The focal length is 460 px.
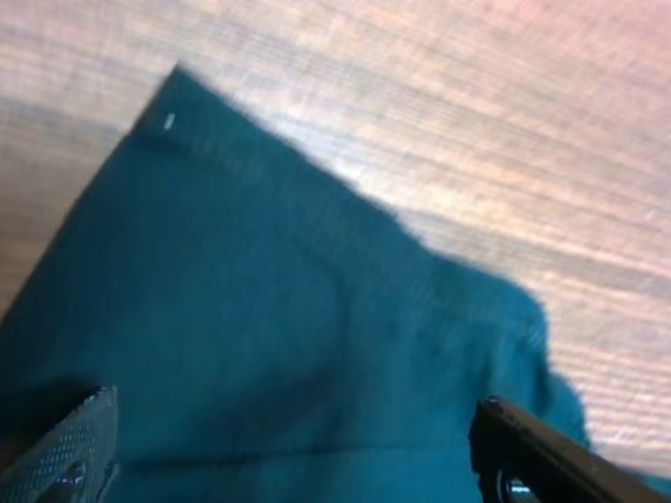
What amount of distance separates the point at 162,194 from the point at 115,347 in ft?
0.133

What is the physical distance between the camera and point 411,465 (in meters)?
0.142

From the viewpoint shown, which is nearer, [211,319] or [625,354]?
[211,319]

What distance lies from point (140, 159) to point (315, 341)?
0.069 meters

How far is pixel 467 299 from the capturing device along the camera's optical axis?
0.506 feet

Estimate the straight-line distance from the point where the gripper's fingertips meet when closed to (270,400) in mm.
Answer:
32

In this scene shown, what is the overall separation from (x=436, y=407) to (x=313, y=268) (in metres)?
0.060

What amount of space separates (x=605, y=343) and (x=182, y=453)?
16.4 cm

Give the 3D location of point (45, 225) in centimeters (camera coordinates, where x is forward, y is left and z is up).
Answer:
(10.4, 7.0, 0.6)

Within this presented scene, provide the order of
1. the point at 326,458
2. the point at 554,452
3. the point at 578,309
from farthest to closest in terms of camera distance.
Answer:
1. the point at 578,309
2. the point at 326,458
3. the point at 554,452

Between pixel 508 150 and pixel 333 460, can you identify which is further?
pixel 508 150

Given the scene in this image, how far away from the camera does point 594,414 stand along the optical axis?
18.1 centimetres

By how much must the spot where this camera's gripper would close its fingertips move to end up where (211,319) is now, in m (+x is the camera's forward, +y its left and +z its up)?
(0.024, 0.024, 0.016)

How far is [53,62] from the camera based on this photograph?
0.108 m

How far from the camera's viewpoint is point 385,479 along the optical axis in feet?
0.452

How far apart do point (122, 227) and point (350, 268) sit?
0.065 meters

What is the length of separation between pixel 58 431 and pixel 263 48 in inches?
4.41

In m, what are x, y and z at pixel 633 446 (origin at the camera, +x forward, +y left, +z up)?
(0.189, -0.118, -0.078)

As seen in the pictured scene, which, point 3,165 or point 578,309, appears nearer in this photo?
point 3,165

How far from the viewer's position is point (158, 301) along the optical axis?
0.373 ft

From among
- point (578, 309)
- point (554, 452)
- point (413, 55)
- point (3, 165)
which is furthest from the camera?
point (578, 309)

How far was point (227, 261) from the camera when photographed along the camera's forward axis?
0.401 feet

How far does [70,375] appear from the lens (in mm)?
103

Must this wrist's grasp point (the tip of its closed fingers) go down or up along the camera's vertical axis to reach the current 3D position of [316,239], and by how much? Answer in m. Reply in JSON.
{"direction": "up", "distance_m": 0.037}

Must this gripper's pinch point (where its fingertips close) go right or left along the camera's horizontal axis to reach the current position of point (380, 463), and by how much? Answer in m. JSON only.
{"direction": "right", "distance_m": 0.022}

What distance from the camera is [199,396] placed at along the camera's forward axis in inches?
4.57

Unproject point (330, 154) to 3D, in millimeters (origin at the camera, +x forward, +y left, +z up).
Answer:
(140, 2, 30)
